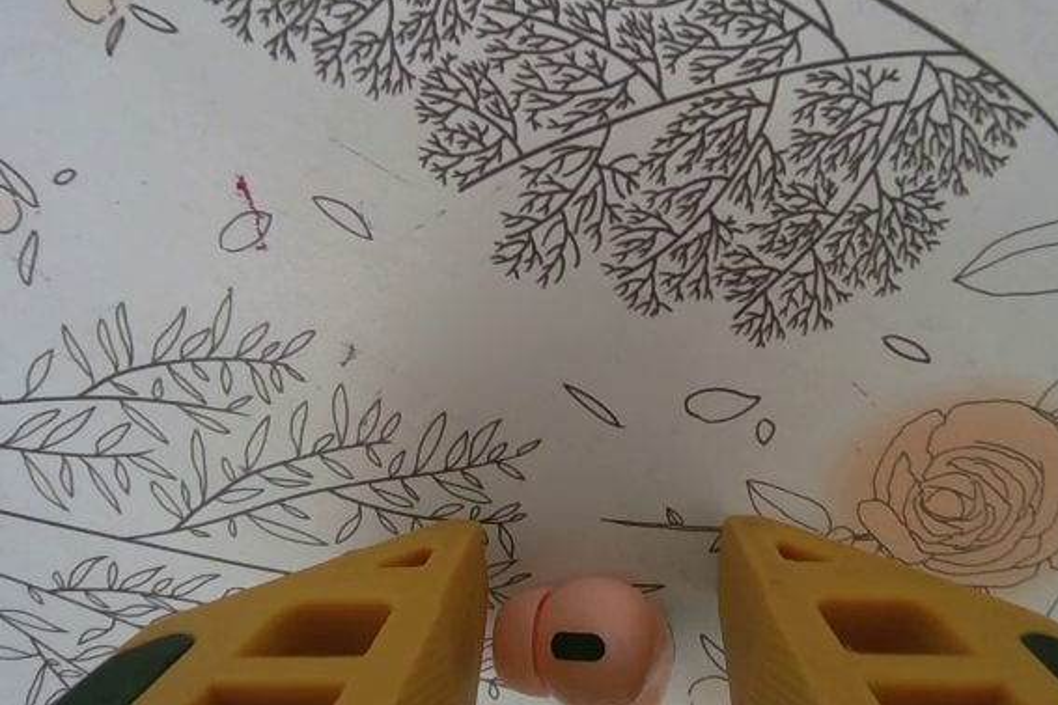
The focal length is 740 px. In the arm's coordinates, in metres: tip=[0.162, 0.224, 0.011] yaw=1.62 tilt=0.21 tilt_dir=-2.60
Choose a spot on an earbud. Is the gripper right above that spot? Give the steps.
Earbud: pixel (586, 642)
Going straight down, the gripper lands at: (603, 555)
Gap right in the image ≈ -0.001 m
Gap up in the image ≈ -0.005 m
Image right, in the arm's axes = (cos(yaw), sin(yaw)) = (cos(1.62), sin(1.62)) = (-0.049, 0.999)
Image up, in the arm's axes = (-sin(yaw), cos(yaw)) = (-0.999, -0.049)
Move = gap right × image right + gap up × image up = -0.001 × (-0.049, 0.999) + (-0.005) × (-0.999, -0.049) = (0.005, -0.001) m
Target = tip + move = (0.162, 0.224) + (0.005, -0.001) = (0.167, 0.223) m
Length of the move = √(0.005² + (-0.001)²) = 0.005 m
Lined up (within 0.02 m)? 0.005 < 0.02, so yes
